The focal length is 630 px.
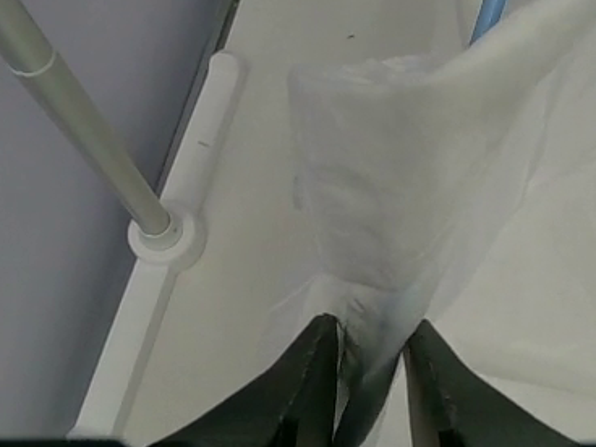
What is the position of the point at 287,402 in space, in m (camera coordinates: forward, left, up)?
(0.093, 0.001, -0.026)

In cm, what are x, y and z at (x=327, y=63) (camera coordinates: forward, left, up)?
(62.8, -3.1, 15.6)

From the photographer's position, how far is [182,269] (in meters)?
0.55

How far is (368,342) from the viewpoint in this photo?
0.456 ft

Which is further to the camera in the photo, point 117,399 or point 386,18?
point 386,18

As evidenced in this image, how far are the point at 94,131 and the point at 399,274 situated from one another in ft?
0.93

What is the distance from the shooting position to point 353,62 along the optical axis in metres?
0.63

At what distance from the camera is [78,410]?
543mm

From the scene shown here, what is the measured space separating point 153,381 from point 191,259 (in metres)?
0.10

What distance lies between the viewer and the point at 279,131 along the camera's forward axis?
60.3 cm

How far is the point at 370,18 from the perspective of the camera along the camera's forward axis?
645mm

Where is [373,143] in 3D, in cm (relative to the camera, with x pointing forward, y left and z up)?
(14.1, -1.7, 1.8)

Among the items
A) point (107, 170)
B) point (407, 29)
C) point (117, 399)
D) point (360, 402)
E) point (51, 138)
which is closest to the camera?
point (360, 402)

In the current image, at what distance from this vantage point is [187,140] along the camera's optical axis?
0.59 meters

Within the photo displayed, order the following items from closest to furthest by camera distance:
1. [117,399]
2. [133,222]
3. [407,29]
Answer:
[117,399], [133,222], [407,29]

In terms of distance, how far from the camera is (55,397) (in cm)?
52.5

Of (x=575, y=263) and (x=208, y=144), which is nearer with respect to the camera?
(x=575, y=263)

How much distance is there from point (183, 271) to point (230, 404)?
1.529ft

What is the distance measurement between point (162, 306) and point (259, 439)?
0.47m

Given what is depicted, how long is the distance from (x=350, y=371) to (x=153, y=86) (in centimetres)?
50.5

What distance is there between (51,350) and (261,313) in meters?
0.16

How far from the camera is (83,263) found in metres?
0.53

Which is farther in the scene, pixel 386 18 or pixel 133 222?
pixel 386 18
